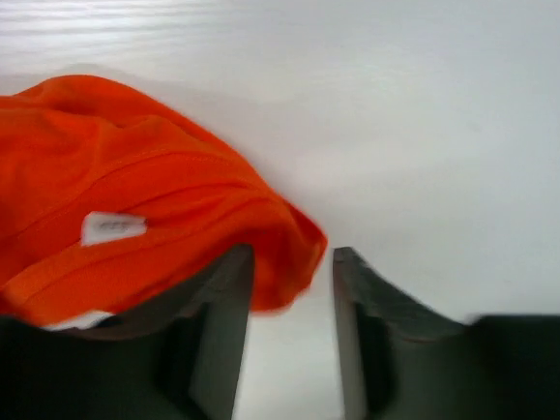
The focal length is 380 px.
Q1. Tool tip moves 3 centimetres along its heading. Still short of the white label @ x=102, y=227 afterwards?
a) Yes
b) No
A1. a) Yes

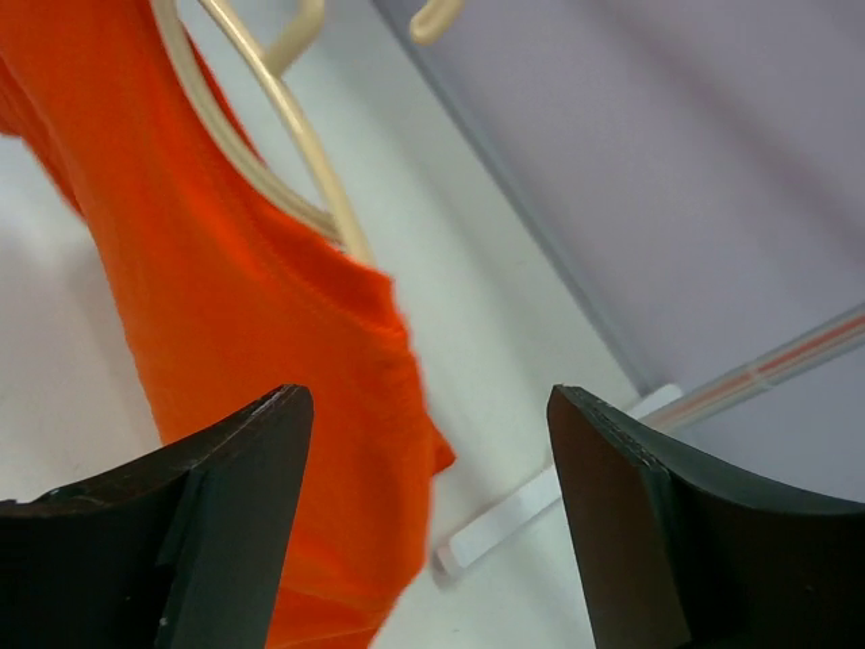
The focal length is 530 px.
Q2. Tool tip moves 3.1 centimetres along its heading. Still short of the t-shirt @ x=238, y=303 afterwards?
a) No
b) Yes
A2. b) Yes

